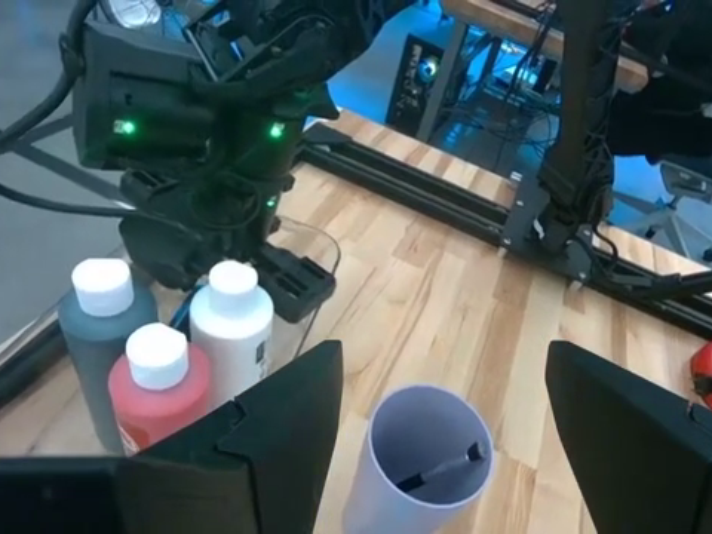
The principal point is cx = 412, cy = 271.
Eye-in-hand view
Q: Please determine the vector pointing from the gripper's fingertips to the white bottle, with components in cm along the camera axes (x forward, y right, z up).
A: (16.9, -11.4, -0.1)
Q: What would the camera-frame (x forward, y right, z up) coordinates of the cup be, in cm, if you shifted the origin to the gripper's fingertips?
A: (21.0, 0.0, -8.3)
